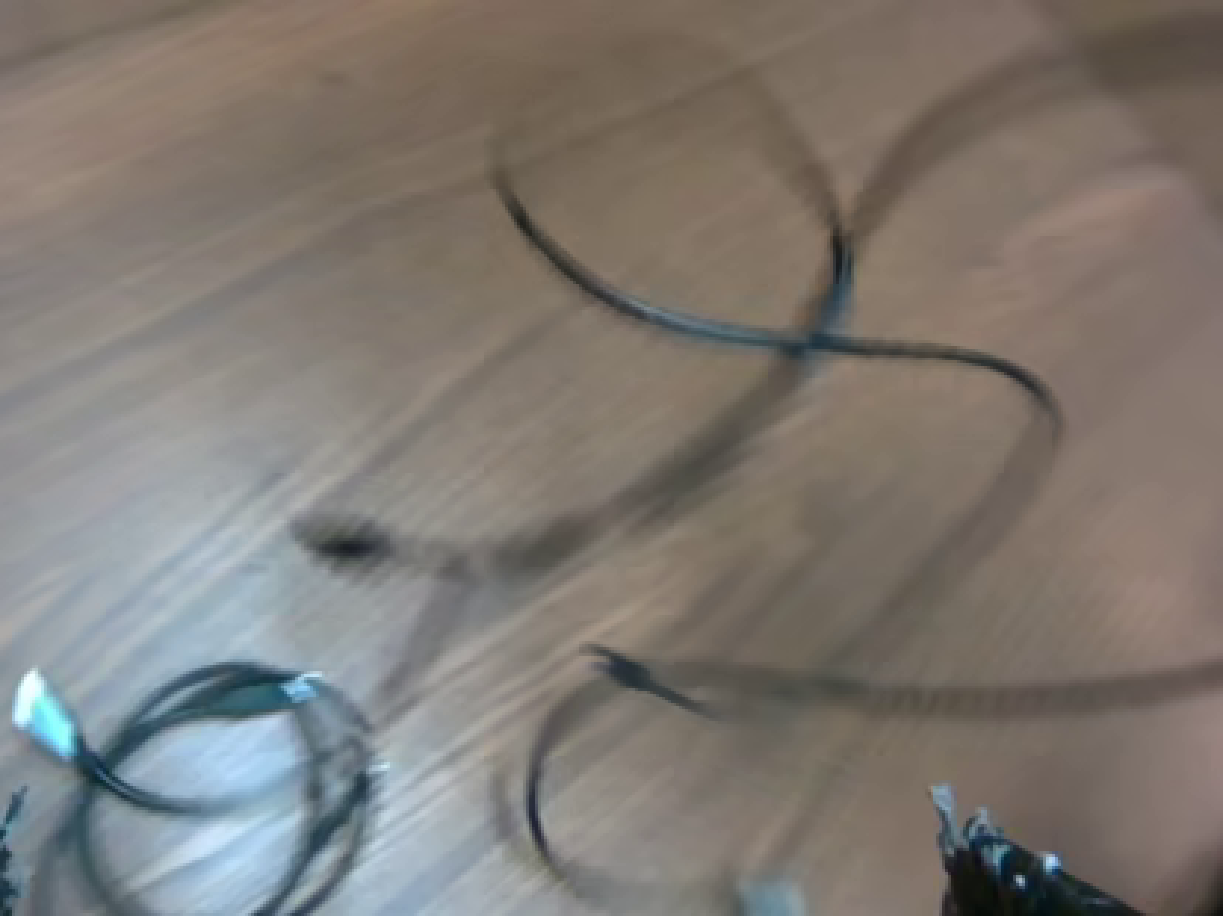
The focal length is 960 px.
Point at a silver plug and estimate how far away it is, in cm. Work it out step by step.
Location: (42, 713)
Endpoints: (18, 686), (72, 757)
Apparent size = √((72 - 18)² + (757 - 686)²) = 89 px
True size ≈ 3.7 cm
Distance from the camera = focal length × true size / apparent size = 960 × 3.7 / 89 = 39.9 cm
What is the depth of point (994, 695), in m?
0.545
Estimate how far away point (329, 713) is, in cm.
43.0
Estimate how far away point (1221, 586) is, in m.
0.633
